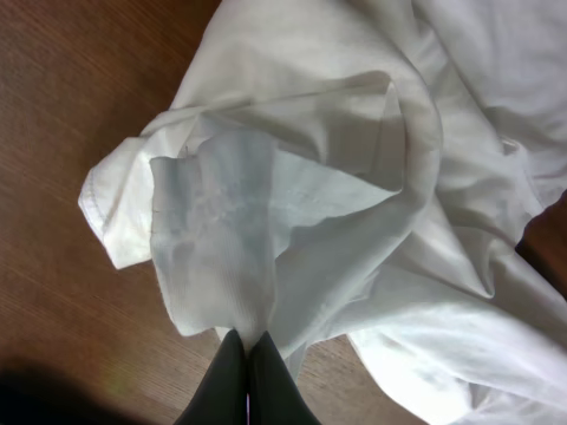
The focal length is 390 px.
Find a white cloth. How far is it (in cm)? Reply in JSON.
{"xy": [330, 204], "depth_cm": 21.5}
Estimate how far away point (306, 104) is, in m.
0.210
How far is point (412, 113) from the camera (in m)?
0.218
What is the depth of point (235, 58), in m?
0.202
